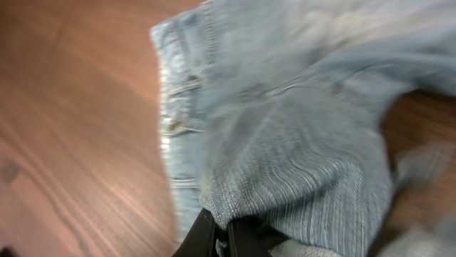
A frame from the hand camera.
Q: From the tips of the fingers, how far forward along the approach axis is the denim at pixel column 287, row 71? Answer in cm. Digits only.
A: 19.5
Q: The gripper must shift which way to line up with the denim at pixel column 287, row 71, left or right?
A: right
